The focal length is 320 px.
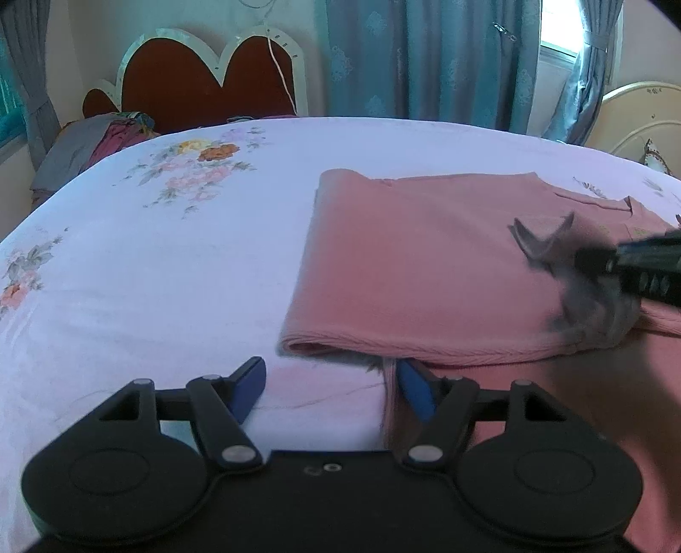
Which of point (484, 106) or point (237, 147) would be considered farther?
point (484, 106)

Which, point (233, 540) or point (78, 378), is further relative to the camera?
point (78, 378)

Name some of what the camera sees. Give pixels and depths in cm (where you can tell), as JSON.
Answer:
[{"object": "red headboard", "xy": [204, 81], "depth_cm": 111.4}, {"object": "white flowered bedsheet", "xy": [170, 277], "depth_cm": 22.6}, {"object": "cream headboard", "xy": [639, 115]}, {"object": "pink sweater", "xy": [426, 272]}]

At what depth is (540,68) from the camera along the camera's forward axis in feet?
2.88

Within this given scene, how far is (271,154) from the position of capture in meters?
0.37

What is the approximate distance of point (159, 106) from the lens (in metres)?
1.20

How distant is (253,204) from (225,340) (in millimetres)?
155

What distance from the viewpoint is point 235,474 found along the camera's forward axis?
0.175 feet

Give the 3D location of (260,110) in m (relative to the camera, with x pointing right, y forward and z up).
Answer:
(-0.329, 1.205, 0.774)

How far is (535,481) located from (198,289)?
0.22 meters

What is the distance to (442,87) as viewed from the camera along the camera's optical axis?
3.325 ft

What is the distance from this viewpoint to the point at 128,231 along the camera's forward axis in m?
0.28

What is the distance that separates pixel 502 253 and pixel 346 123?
1.169 ft

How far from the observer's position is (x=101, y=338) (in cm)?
19.3

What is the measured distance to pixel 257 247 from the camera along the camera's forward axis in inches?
9.57

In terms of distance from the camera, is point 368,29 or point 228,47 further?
point 228,47

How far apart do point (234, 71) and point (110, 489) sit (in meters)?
1.48

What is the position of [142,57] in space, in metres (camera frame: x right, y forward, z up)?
(-0.938, 1.006, 1.117)
